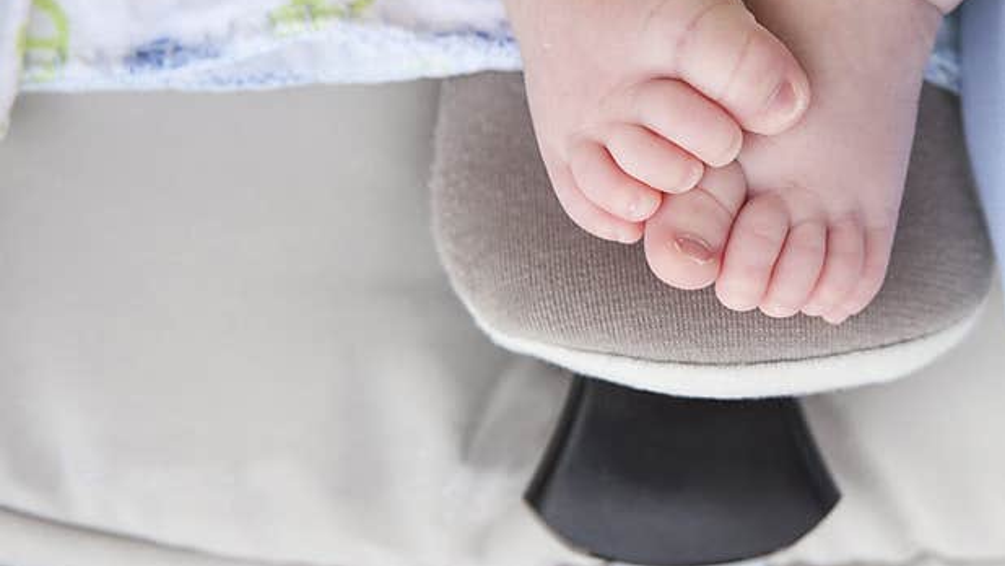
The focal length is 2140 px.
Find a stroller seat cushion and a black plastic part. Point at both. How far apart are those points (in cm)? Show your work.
Stroller seat cushion: pixel (657, 317), depth ≈ 43.0 cm
Black plastic part: pixel (680, 477), depth ≈ 46.0 cm
Offset across the image ≈ 3.6 cm
Depth offset = 46.0 - 43.0 = 3.0 cm
Total distance = √(offset across the image² + depth offset²) = √(3.6² + 3.0²) = 4.7 cm
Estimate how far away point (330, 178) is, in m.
0.481
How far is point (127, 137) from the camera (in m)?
0.477
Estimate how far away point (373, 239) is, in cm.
48.2
